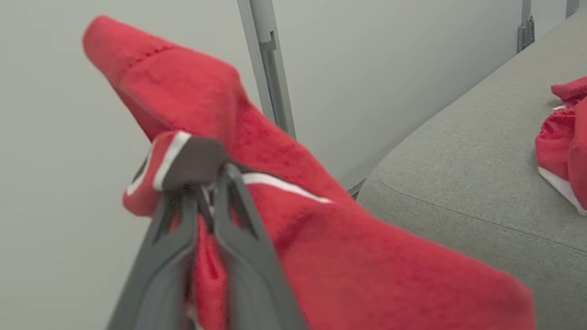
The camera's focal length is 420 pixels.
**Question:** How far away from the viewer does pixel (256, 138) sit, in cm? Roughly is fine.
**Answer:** about 11 cm

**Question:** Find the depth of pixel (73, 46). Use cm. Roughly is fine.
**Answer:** about 49 cm

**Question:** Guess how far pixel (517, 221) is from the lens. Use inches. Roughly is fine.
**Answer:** about 18 in

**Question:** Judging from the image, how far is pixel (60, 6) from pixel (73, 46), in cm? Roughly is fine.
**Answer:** about 5 cm

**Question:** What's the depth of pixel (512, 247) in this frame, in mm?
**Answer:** about 451 mm

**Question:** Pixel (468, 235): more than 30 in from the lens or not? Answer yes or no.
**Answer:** no

